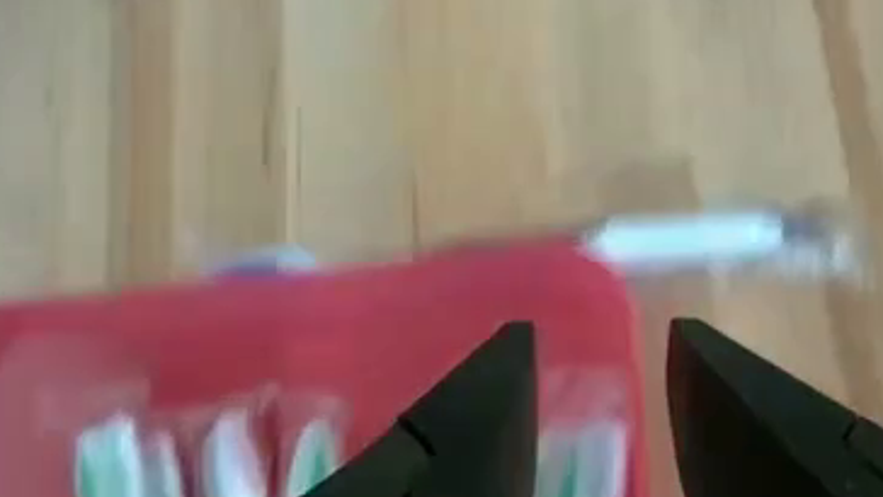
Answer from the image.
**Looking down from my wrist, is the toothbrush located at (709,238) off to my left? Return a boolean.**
False

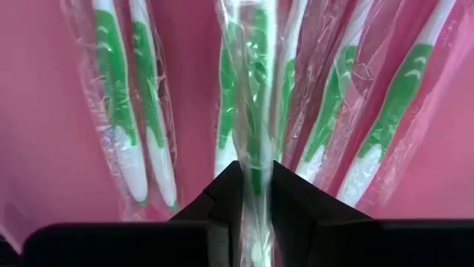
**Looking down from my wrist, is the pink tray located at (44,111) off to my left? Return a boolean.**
True

